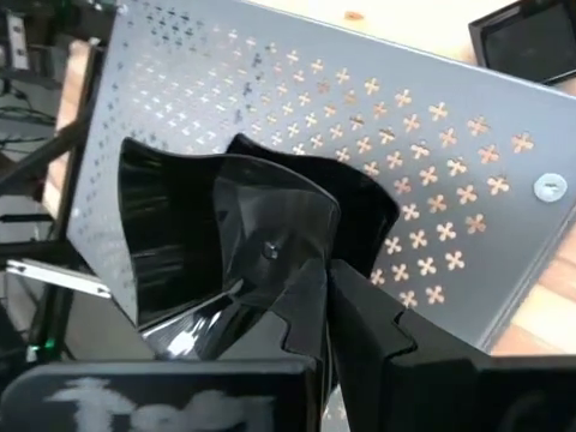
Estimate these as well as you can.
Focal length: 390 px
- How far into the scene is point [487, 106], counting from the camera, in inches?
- 5.4 inches
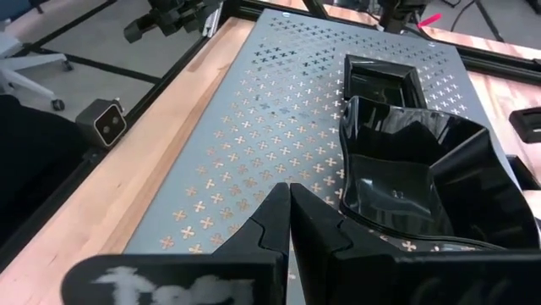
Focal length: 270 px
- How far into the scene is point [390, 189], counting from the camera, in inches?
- 6.7 inches
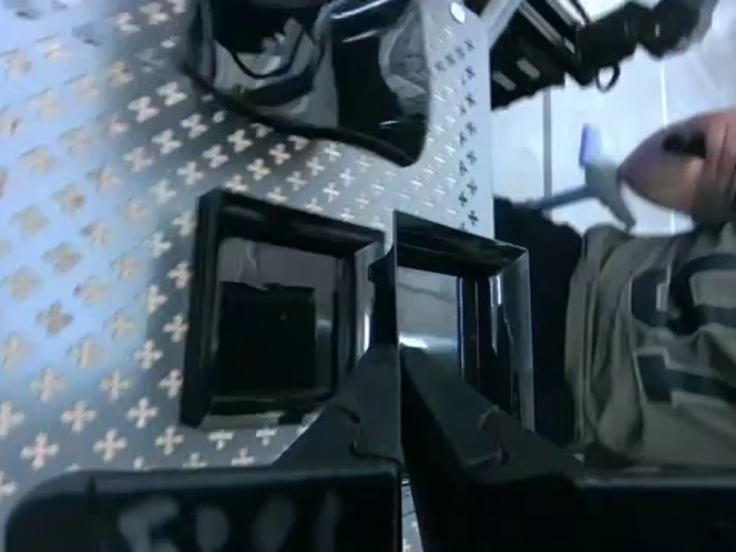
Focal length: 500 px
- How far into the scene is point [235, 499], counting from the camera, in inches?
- 1.4 inches
